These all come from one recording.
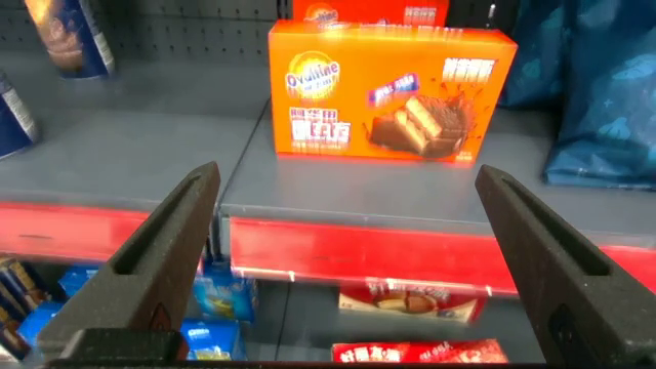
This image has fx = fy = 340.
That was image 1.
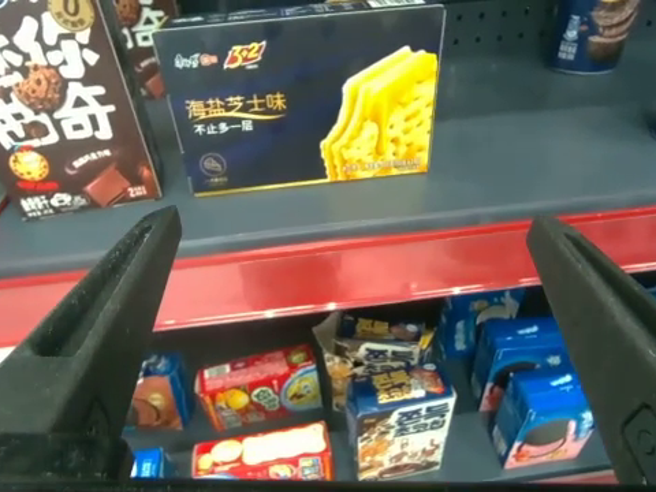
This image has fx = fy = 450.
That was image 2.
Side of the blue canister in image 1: left.
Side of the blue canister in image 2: right.
